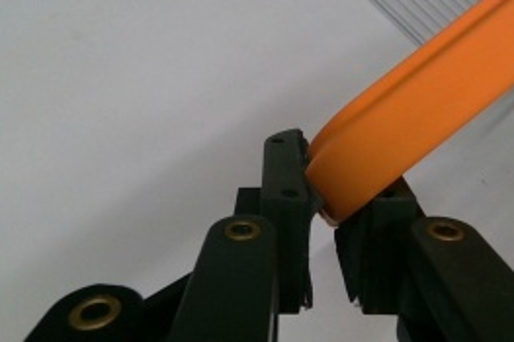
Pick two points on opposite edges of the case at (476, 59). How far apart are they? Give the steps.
Physical size ≈ 1.8 cm
Opposite edges: (449, 25), (503, 92)
Size in the image = √((503 − 449)² + (92 − 25)²) = 86 px
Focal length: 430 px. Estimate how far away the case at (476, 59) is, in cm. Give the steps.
Depth = focal length × physical size / size in the image = 430 × 1.8 / 86 = 9.0 cm
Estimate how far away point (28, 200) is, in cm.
22.1
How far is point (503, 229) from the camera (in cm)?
27.0
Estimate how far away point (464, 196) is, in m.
0.274
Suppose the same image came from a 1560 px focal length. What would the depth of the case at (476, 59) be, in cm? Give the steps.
Depth = focal length × physical size / size in the image = 1560 × 1.8 / 86 = 32.7 cm
